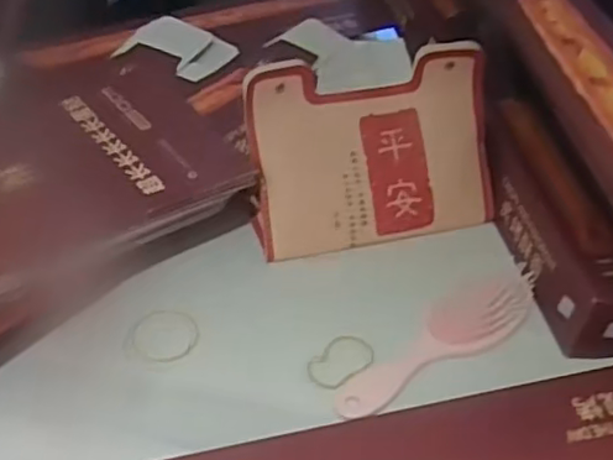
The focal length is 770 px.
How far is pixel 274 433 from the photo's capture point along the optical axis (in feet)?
1.566

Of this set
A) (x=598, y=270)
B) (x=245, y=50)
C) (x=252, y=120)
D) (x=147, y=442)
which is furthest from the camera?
(x=245, y=50)

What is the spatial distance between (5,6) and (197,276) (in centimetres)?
46.8

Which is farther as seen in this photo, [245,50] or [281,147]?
[245,50]

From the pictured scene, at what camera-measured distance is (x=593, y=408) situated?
499 millimetres

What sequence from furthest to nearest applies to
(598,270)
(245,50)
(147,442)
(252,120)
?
1. (245,50)
2. (252,120)
3. (598,270)
4. (147,442)

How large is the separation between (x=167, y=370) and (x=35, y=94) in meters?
0.284

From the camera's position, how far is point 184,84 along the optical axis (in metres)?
0.693

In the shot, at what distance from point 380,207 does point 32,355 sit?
0.277 meters

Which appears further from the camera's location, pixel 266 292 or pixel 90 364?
pixel 266 292

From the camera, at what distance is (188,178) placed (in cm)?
54.5

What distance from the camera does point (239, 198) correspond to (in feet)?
2.085

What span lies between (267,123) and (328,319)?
155 millimetres

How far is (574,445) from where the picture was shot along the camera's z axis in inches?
18.77

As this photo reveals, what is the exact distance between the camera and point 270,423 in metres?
0.482

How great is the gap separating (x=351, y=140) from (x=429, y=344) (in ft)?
0.563

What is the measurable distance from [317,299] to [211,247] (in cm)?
9.7

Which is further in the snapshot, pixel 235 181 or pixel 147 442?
pixel 235 181

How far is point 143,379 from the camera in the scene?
1.656 ft

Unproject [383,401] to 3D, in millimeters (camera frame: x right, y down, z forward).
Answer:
(50, 111, 499)

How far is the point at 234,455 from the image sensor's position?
1.521 feet

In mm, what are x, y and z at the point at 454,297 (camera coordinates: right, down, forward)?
(108, 49, 564)

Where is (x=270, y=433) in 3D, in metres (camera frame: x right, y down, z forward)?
(-0.022, 0.125, 0.477)
